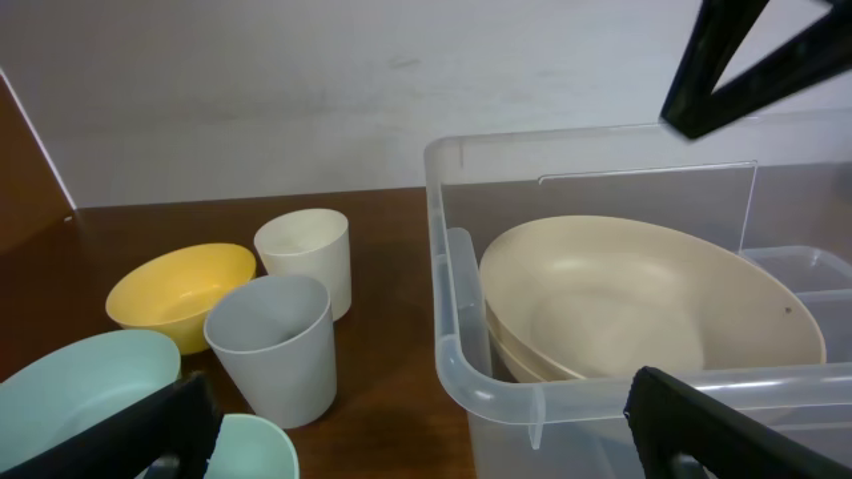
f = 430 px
If the image were flipped top to bottom before planning, on which side, right or left, would the cup appear? Format: JSON
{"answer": "left"}
Which edge of the image, left or right, is the cup closer to than the gripper is? Format: JSON
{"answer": "left"}
